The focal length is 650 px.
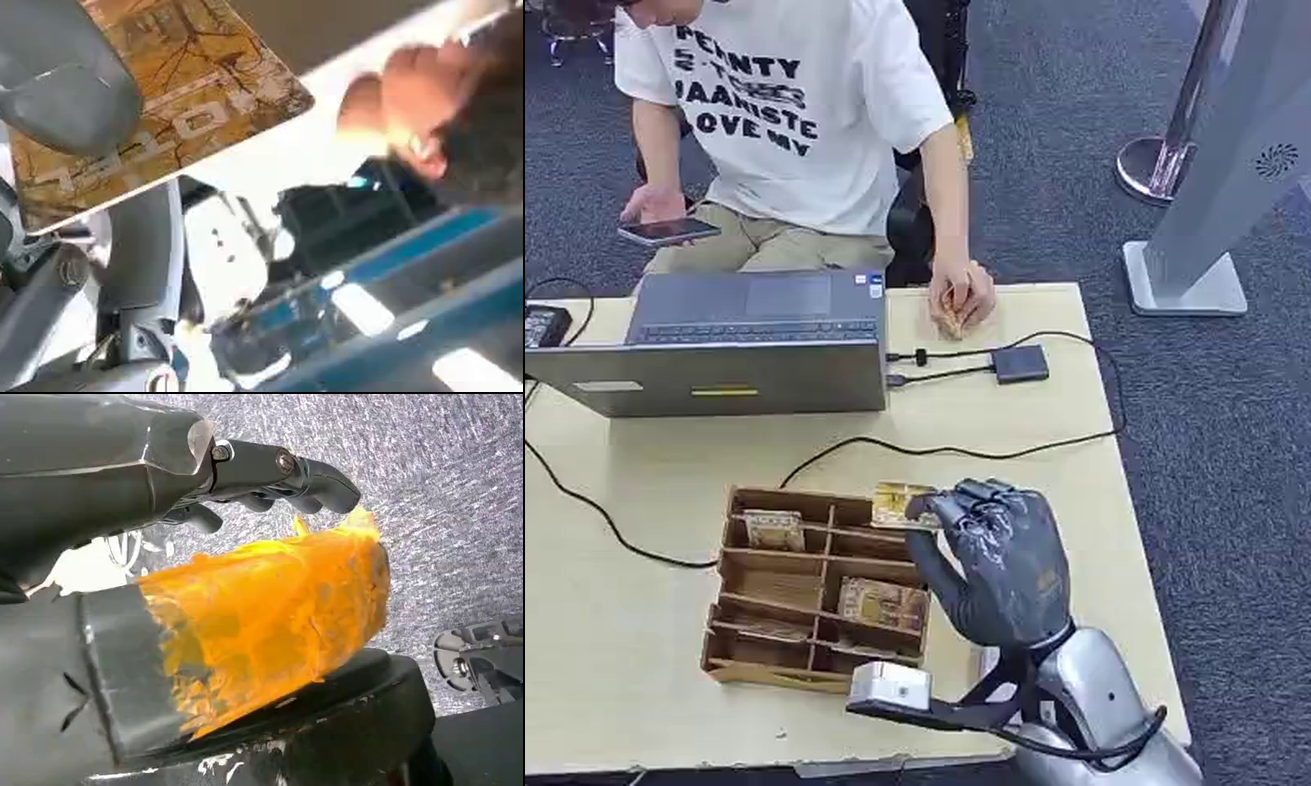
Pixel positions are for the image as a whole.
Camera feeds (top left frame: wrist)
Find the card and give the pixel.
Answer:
(161, 67)

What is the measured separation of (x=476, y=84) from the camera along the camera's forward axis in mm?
845

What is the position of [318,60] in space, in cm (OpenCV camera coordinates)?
(2.3, -5.9, 30.0)

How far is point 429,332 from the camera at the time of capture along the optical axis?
3.872 meters

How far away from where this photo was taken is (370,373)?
385.7 cm

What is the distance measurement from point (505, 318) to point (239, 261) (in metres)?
2.463

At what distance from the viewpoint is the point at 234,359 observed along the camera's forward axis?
6.864 feet

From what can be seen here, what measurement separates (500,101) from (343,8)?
57.6 cm

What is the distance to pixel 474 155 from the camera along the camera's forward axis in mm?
850

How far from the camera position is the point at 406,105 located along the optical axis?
0.904 meters

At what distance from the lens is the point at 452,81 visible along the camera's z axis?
866 millimetres

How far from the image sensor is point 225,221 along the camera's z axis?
6.613 ft

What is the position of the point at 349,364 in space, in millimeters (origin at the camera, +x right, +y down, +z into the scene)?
(482, 961, 3788)
